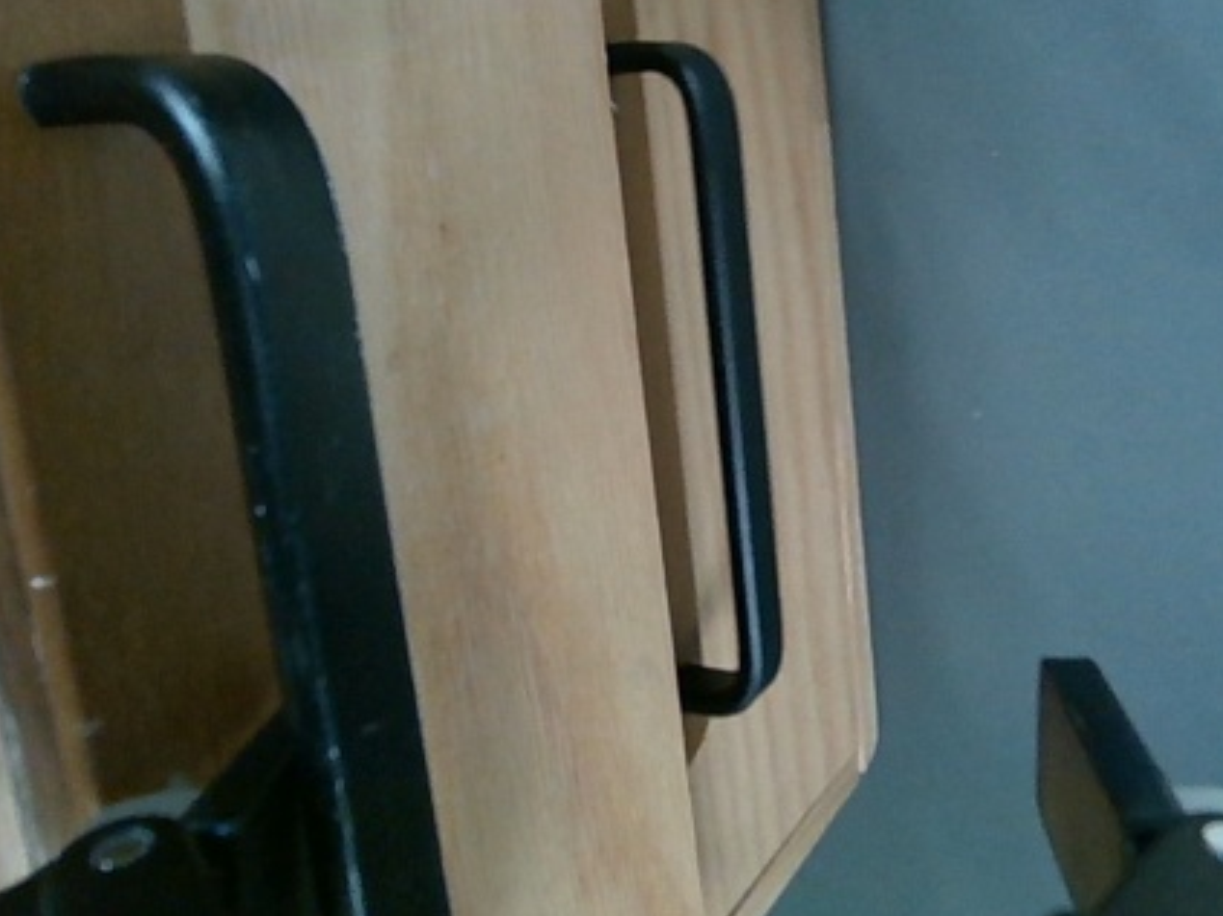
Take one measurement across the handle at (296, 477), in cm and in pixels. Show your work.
Real size: about 9.6 cm
Opposite edges: (146, 58), (447, 898)
Size in pixels = sqrt((447 - 146)^2 + (898 - 58)^2) = 892 px
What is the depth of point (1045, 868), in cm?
40.7
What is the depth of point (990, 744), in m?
0.407
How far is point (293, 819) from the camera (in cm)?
11.4
